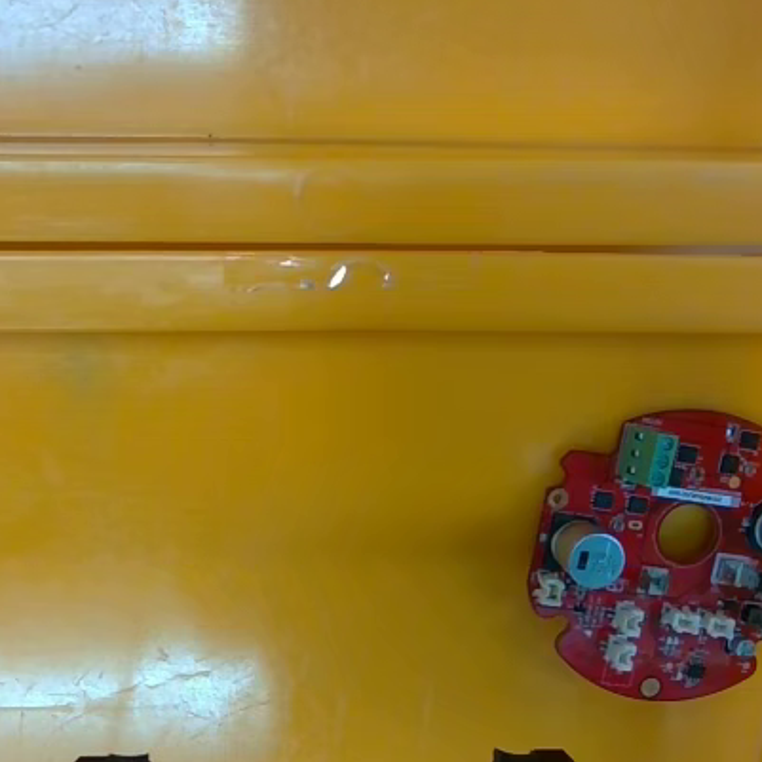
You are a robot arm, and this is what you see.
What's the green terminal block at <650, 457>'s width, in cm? ~1.6 cm
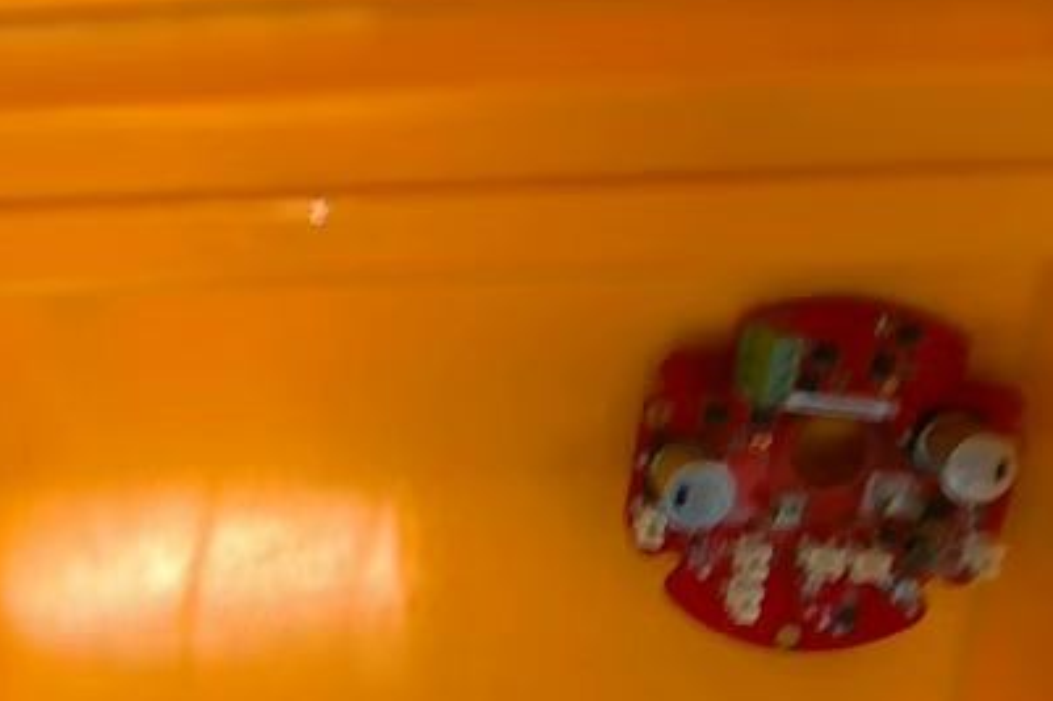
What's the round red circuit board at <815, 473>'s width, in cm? ~9.2 cm
